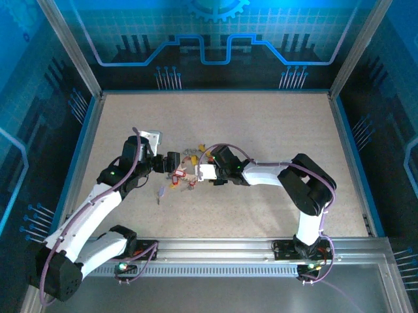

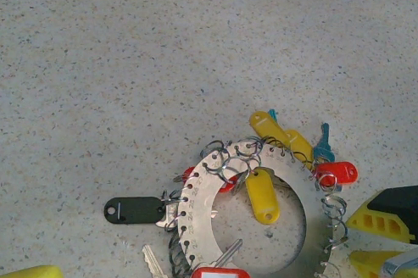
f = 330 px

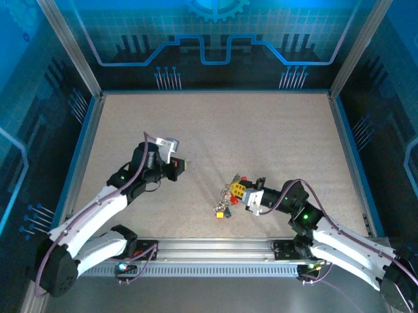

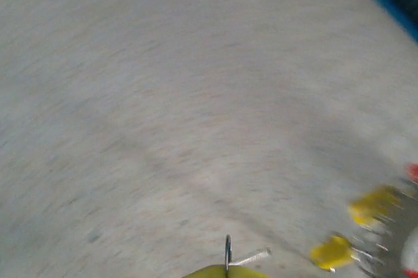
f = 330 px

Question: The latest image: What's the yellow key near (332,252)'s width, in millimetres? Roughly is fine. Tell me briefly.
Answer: Probably around 23 millimeters.

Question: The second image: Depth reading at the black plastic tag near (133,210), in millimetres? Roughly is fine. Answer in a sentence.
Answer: Its depth is about 268 millimeters.

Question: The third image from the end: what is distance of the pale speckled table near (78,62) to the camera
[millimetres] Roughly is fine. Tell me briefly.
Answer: Somewhere near 319 millimeters.

